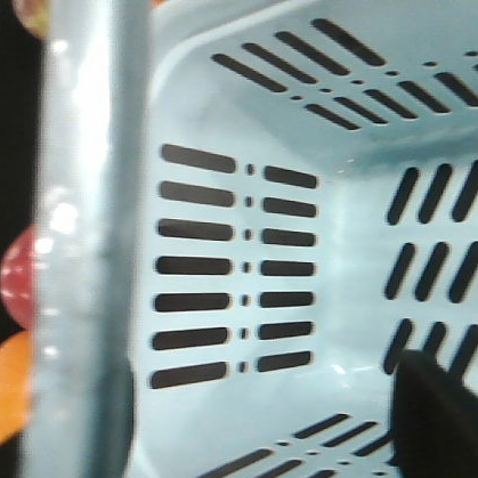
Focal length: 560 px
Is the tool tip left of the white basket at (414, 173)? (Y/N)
Y

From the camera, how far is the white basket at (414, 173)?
29.4 cm

